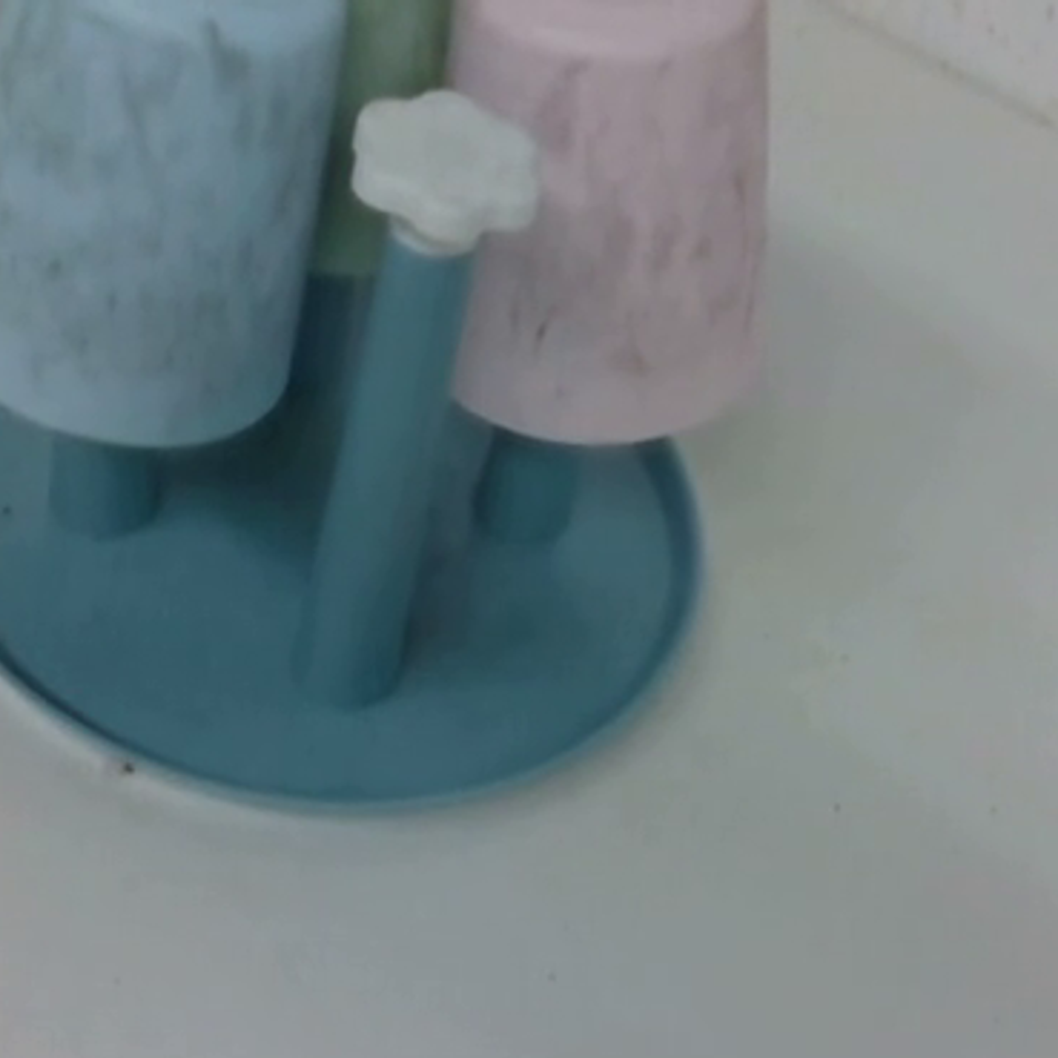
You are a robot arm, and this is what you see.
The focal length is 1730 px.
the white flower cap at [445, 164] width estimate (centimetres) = 3.1
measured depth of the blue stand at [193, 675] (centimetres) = 38.3
